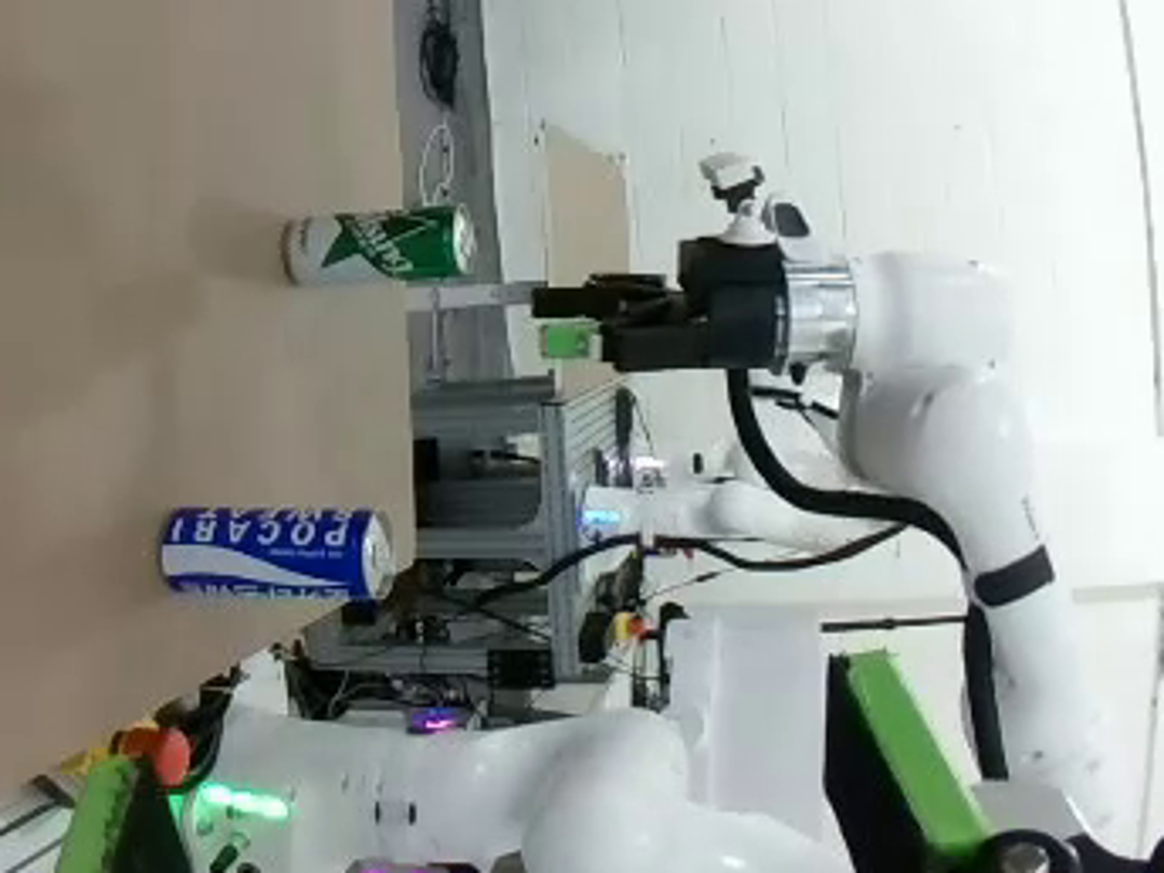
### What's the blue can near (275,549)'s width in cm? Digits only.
5.1

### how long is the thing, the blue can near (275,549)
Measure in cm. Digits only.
13.7

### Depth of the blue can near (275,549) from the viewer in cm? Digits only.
68.5

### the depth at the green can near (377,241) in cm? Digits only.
86.7

